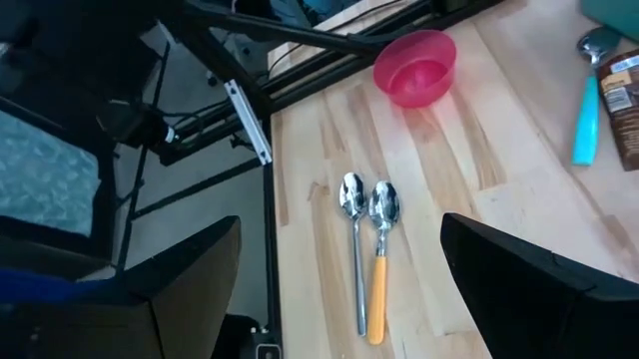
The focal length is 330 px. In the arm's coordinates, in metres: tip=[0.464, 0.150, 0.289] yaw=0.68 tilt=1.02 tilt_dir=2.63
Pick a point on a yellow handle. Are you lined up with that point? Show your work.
Yellow handle: at (377, 295)
Where the gripper would land if lowered straight down: (483, 326)
Gap right in the picture ≈ -0.103 m
Gap up in the picture ≈ 0.038 m
Picture right, in the arm's axes = (cos(yaw), sin(yaw)) = (cos(0.68), sin(0.68)) = (0.778, 0.629)
Picture up, in the arm's axes = (-sin(yaw), cos(yaw)) = (-0.629, 0.778)
Move = gap right × picture right + gap up × picture up = -0.103 × (0.778, 0.629) + 0.038 × (-0.629, 0.778) = (-0.104, -0.035) m
Target = tip + move = (0.464, 0.150) + (-0.104, -0.035) = (0.360, 0.115) m
Length of the move = √((-0.104)² + (-0.035)²) = 0.110 m
Lined up (within 0.02 m)? 0.110 ≥ 0.02, so no
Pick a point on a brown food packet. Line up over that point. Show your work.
Brown food packet: at (617, 74)
Where the gripper would land if lowered straight down: (483, 326)
Gap right in the picture ≈ 0.192 m
Gap up in the picture ≈ 0.229 m
Picture right, in the arm's axes = (cos(yaw), sin(yaw)) = (cos(0.68), sin(0.68)) = (0.778, 0.629)
Picture up, in the arm's axes = (-sin(yaw), cos(yaw)) = (-0.629, 0.778)
Move = gap right × picture right + gap up × picture up = 0.192 × (0.778, 0.629) + 0.229 × (-0.629, 0.778) = (0.005, 0.299) m
Target = tip + move = (0.464, 0.150) + (0.005, 0.299) = (0.469, 0.449) m
Length of the move = √(0.005² + 0.299²) = 0.299 m
Already lined up (within 0.02 m)? 0.299 ≥ 0.02, so no
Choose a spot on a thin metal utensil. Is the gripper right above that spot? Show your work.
Thin metal utensil: at (351, 189)
Where the gripper would land if lowered straight down: (483, 326)
Gap right in the picture ≈ -0.117 m
Gap up in the picture ≈ 0.173 m
Picture right, in the arm's axes = (cos(yaw), sin(yaw)) = (cos(0.68), sin(0.68)) = (0.778, 0.629)
Picture up, in the arm's axes = (-sin(yaw), cos(yaw)) = (-0.629, 0.778)
Move = gap right × picture right + gap up × picture up = -0.117 × (0.778, 0.629) + 0.173 × (-0.629, 0.778) = (-0.200, 0.061) m
Target = tip + move = (0.464, 0.150) + (-0.200, 0.061) = (0.264, 0.211) m
Length of the move = √((-0.200)² + 0.061²) = 0.209 m
Lined up (within 0.02 m)? 0.209 ≥ 0.02, so no
